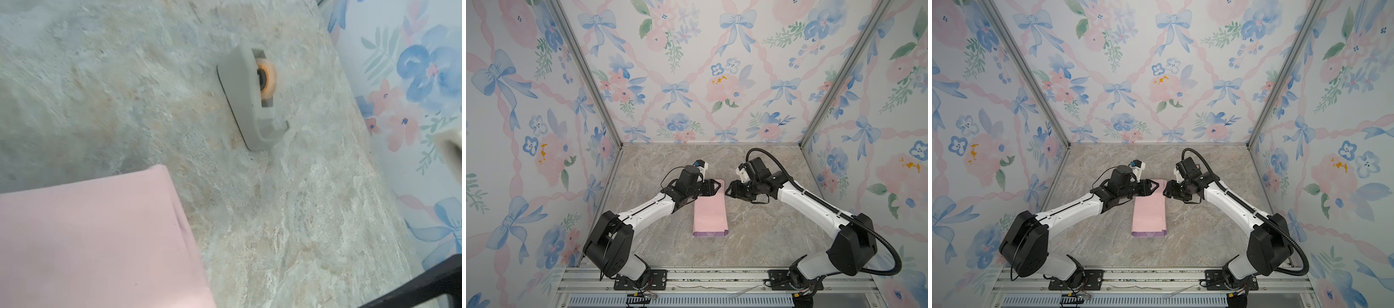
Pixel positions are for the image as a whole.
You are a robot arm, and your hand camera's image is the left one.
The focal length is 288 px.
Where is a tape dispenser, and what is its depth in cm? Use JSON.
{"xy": [250, 103], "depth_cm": 34.6}
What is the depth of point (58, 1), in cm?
26.6
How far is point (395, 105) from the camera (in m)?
0.622
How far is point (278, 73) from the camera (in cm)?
46.3
